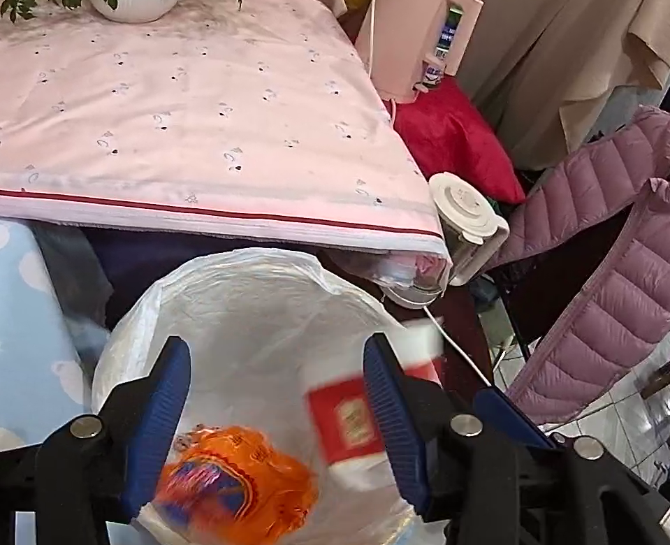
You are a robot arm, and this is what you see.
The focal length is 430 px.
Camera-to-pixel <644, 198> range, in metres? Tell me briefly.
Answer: I'd estimate 0.565 m.
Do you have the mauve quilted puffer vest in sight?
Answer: Yes
